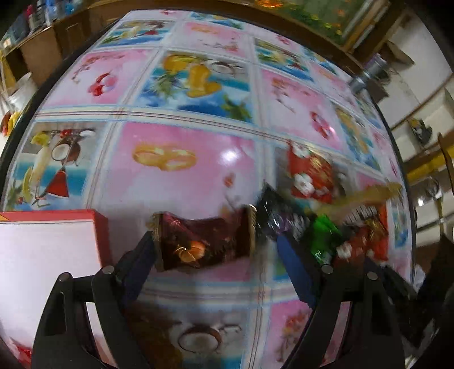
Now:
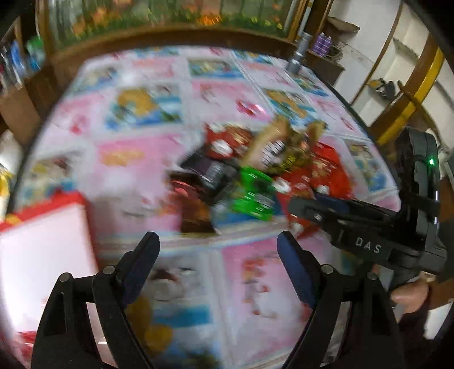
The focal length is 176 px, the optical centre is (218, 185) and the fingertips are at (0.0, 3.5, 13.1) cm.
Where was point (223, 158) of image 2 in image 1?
[303, 199]
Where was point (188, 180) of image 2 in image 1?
[260, 220]
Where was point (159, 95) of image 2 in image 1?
[222, 74]
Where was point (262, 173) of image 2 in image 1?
[336, 229]
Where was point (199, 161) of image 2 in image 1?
[284, 202]
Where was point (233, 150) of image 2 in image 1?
[314, 190]
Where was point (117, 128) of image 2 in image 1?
[160, 105]
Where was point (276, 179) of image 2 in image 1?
[344, 241]
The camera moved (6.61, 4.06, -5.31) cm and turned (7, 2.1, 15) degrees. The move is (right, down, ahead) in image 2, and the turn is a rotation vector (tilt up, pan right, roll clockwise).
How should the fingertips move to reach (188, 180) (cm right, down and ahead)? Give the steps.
Match in image 1: (260, 220)
Lens distortion: small
Without the rotation = (260, 220) rotated by (-7, -2.1, -15) degrees = (265, 231)
Shift in x = 265 − 188 = 77 px
Pixels from centre = 265 − 218 = 47 px
Depth = (focal length × move right − pixels from centre × move ahead) ÷ shift = (176 × 6.61 − 47 × (-5.31)) ÷ 77 = (1163.36 − (-249.57)) ÷ 77 = 1412.93 ÷ 77 = 18.3 cm
Right of the camera = (x − centre x) × depth ÷ focal length = (188 − 218) × 18.3 ÷ 176 = -3.1 cm
Down from the camera = (y − centre y) × depth ÷ focal length = (180 − 185) × 18.3 ÷ 176 = -0.5 cm
Offset = (right, down, depth) − fingertips = (-3.1, -0.5, 18.3) − (0.0, 3.5, 13.1) = (-3.1, -4.0, 5.2) cm
Between the fingers? no
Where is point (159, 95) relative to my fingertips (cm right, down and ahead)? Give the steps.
Match in image 1: (222, 74)
Lens distortion: too large to triangulate
Estimated depth ≈ 26.9 cm
Right of the camera ≈ -10.4 cm
Down from the camera ≈ -16.0 cm
Offset = (right, down, depth) − fingertips = (-10.4, -16.0, 26.9) − (0.0, 3.5, 13.1) = (-10.4, -19.5, 13.8) cm
Between the fingers? no
